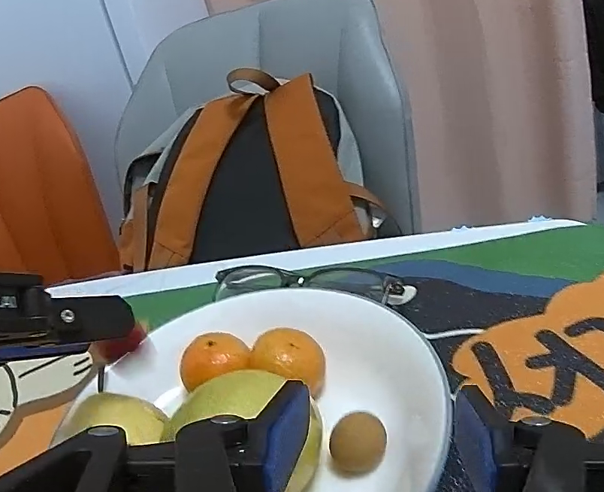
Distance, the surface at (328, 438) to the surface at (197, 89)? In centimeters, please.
67.8 centimetres
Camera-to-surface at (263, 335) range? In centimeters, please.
28.9 centimetres
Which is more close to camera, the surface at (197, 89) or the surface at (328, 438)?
the surface at (328, 438)
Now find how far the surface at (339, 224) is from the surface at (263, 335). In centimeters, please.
34.5 centimetres
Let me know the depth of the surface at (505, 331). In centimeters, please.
29.7 centimetres
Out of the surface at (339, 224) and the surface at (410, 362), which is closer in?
the surface at (410, 362)
